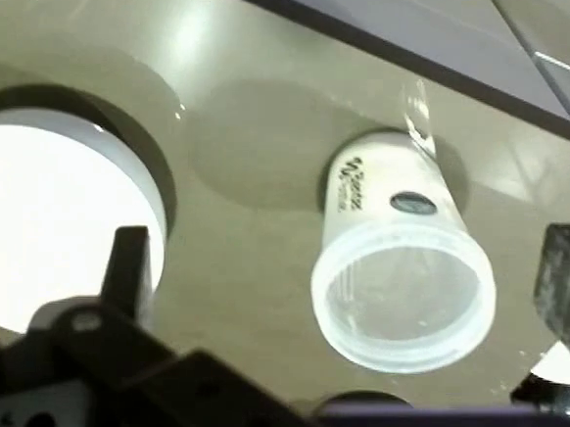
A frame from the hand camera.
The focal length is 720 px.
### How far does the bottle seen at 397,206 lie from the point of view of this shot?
Maybe 37.6 cm.

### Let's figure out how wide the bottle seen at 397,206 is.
About 8.6 cm.

